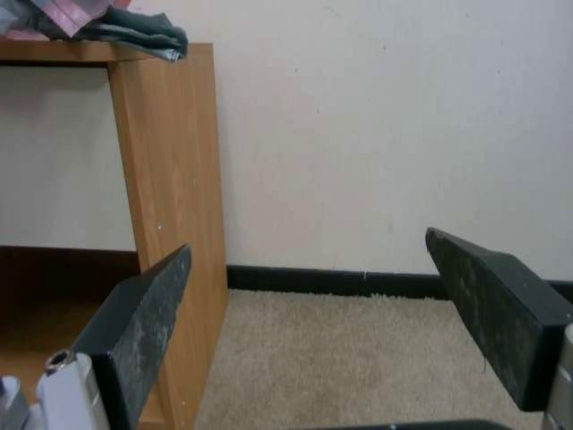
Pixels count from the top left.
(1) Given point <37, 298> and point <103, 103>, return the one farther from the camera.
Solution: point <37, 298>
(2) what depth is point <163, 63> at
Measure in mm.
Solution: 358 mm
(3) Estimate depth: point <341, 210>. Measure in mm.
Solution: 684 mm
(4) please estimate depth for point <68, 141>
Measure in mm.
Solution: 296 mm
